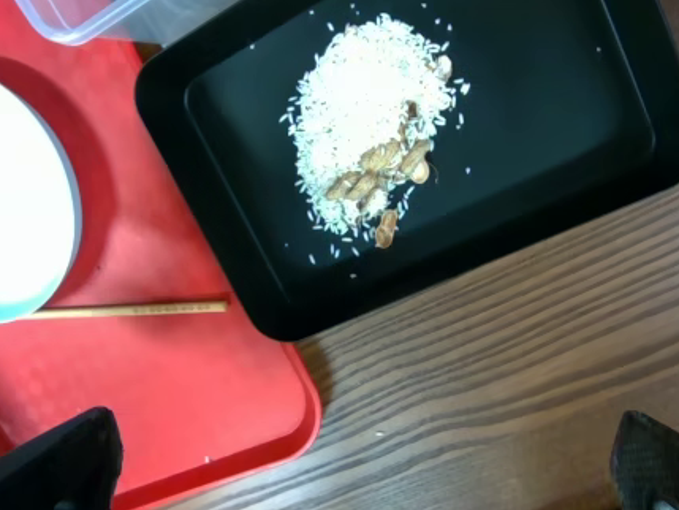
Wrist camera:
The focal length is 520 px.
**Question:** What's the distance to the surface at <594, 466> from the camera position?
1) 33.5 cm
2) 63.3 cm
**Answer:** 1

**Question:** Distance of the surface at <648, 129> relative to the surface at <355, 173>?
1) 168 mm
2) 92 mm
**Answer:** 1

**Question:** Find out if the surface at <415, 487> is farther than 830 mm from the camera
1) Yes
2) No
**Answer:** 2

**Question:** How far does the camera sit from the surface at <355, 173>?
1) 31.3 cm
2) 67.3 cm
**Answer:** 1

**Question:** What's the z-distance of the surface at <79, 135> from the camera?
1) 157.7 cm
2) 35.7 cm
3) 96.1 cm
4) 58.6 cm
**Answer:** 2

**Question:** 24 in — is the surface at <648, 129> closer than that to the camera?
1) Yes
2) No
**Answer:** 1

